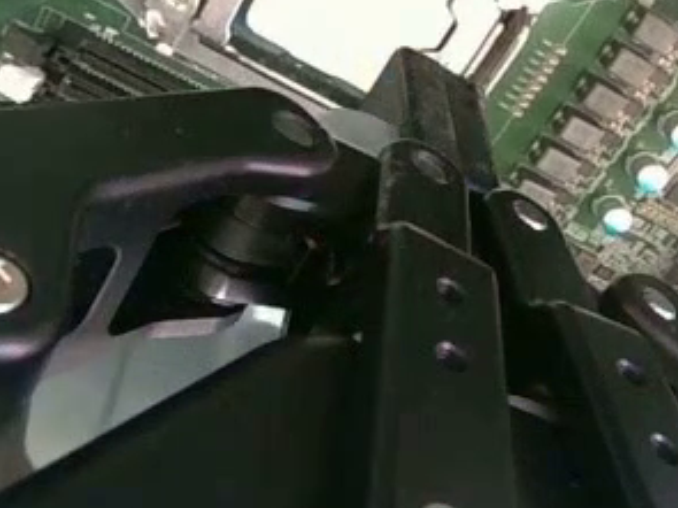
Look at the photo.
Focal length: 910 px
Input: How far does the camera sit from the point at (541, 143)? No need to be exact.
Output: I'd estimate 9 inches.
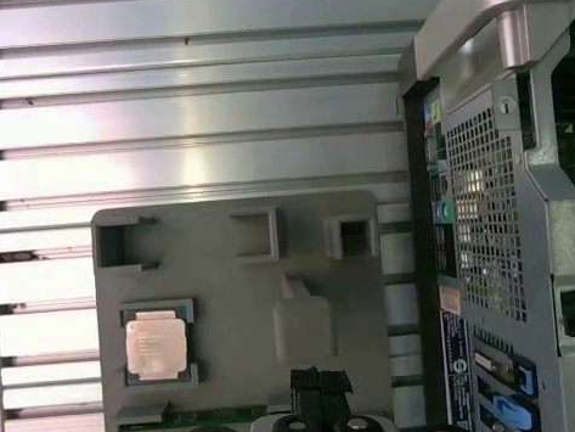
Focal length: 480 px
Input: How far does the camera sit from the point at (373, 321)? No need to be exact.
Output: I'd estimate 14 inches.
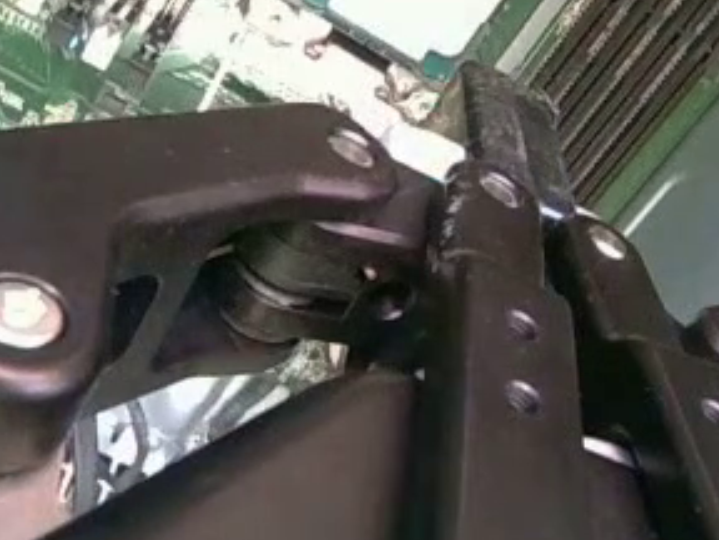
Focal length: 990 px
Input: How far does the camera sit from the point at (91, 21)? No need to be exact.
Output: I'd estimate 10 inches.
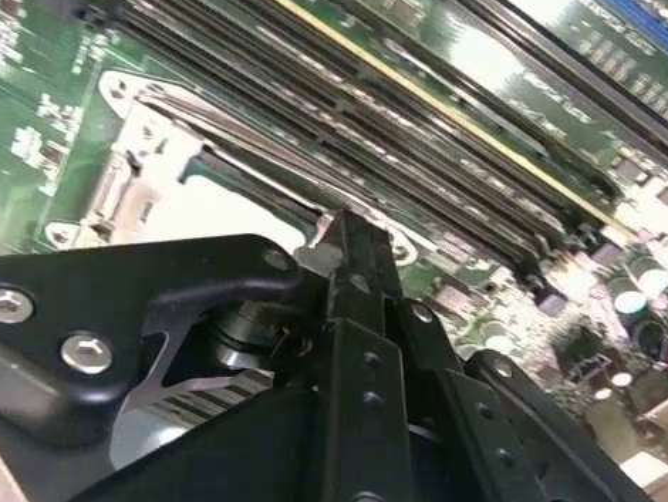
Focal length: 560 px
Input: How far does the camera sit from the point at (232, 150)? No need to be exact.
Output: I'd estimate 6 inches.
